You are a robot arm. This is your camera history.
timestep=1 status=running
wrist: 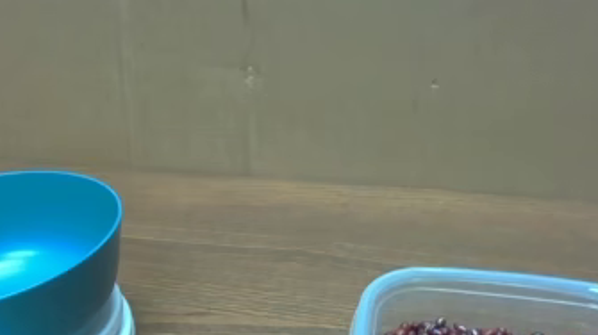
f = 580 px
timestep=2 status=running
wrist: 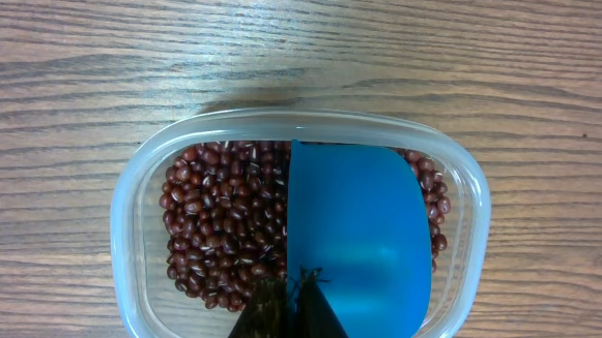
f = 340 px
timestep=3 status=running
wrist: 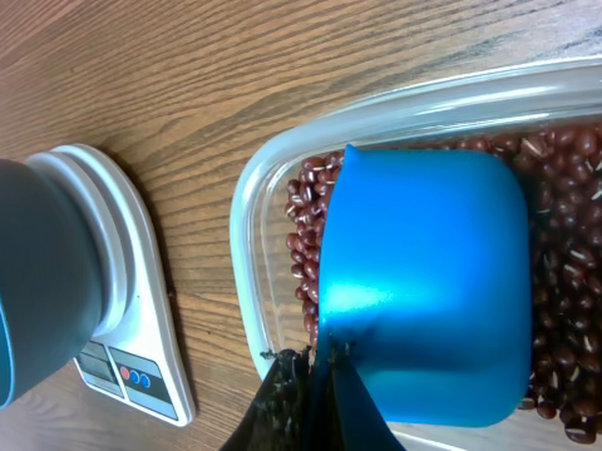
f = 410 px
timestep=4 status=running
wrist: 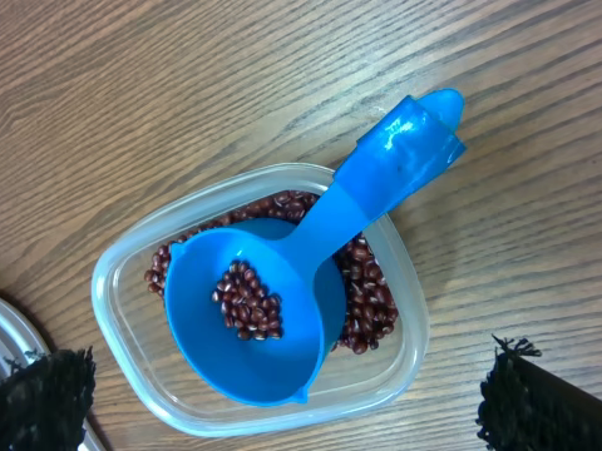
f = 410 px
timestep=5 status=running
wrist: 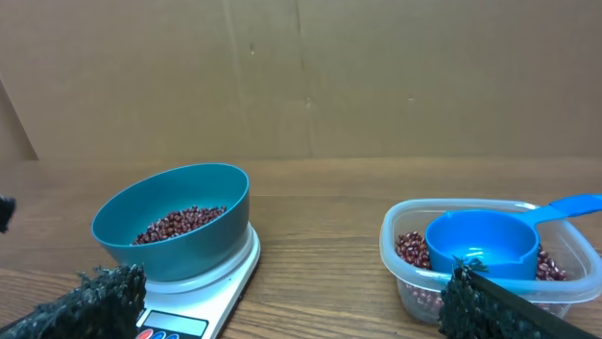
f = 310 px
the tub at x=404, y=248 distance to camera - 31.4 cm
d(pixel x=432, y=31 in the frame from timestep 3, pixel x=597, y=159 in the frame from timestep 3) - 8.9 cm
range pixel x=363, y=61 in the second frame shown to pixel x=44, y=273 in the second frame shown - 23.2 cm
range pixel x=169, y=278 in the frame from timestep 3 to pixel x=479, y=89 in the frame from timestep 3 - 26.4 cm
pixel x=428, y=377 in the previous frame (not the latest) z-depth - 25.0 cm
